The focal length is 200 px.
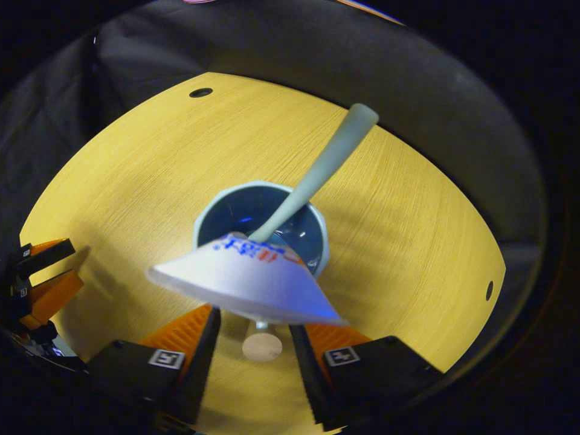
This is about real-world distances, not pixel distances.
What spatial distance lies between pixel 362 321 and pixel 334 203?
162 millimetres

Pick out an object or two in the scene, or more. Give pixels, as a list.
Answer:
- cup (263, 224)
- toothpaste (254, 275)

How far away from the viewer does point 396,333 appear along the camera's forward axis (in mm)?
175

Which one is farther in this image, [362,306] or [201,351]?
[362,306]

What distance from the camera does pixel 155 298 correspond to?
0.161 meters

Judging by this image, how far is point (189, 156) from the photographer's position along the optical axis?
23.8cm

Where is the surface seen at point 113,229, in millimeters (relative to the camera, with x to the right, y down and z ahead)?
(-235, 17, 182)

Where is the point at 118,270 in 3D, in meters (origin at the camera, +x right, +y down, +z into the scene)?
(-0.211, 0.077, 0.163)

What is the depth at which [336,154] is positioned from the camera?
0.069m

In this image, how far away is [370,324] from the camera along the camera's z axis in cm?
18.2

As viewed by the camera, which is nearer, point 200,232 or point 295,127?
point 200,232

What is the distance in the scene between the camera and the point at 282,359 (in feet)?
0.506

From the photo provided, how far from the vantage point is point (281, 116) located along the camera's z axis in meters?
0.289

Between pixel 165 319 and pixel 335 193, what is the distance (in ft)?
0.862

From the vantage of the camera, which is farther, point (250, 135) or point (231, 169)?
point (250, 135)

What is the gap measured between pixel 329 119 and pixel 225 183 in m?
0.225

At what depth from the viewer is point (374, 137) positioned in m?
0.297

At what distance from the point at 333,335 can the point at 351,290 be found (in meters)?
0.115
